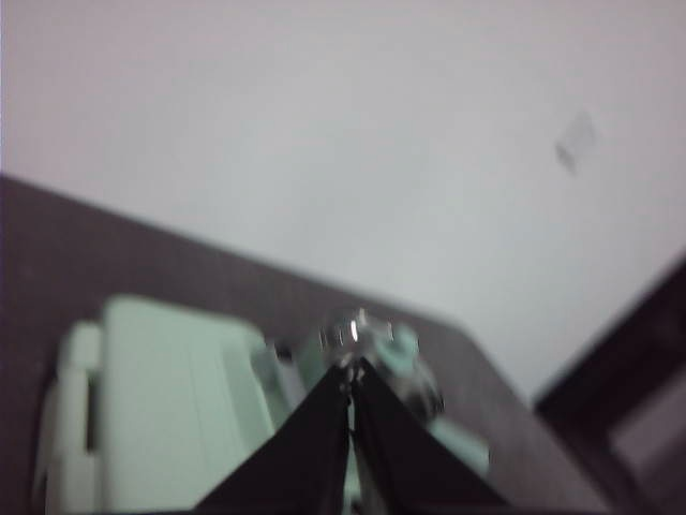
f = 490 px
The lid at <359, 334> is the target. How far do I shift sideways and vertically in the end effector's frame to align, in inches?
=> right by 0.3 inches / down by 8.1 inches
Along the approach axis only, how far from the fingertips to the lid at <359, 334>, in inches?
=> approximately 15.1 inches
